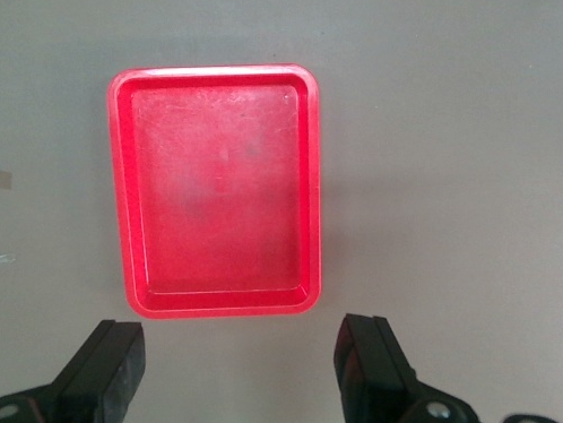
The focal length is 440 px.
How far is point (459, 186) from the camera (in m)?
0.604
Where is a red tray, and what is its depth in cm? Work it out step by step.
Pixel: (215, 146)
Opposite edges: (212, 66), (219, 314)
Size in pixels = sqrt((219 - 212)^2 + (314 - 66)^2) = 248 px
Physical size ≈ 33.0 cm
Depth = focal length * physical size / size in pixels = 440 * 33.0 / 248 = 58.5 cm
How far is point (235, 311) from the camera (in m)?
0.603
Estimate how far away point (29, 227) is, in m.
0.602
